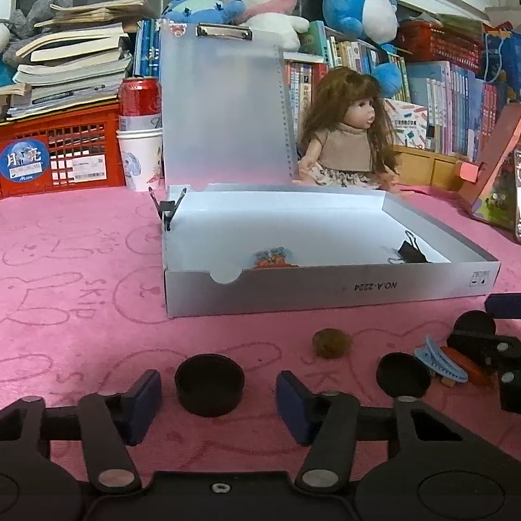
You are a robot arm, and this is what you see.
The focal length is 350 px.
### For this image, determine the depth of the stand. I need it in inches. No need to be exact. Answer in a sentence.
From the viewpoint of this photo, the stand is 17 inches away.

### Distance of the translucent clipboard from the lens in inches? No need to be exact. Answer in a sentence.
The camera sees the translucent clipboard at a depth of 20 inches.

### Who's closer to the camera, the cup or the shallow white box? Answer in a sentence.
Weighing the cup against the shallow white box for camera distance, the nearer is the shallow white box.

### Roughly how far is the shallow white box at (x=330, y=291) from the blue hair clip at (x=442, y=359) in the actual scene in inches? No need to be exact. Answer in a sentence.
The Euclidean distance from the shallow white box to the blue hair clip at (x=442, y=359) measures 4 inches.

### What's the as-the-crow-flies distance from the doll at (x=348, y=135) to the stand at (x=499, y=160) in inches? No need to be exact. Answer in a sentence.
The segment joining the doll and the stand has a length of 11 inches.

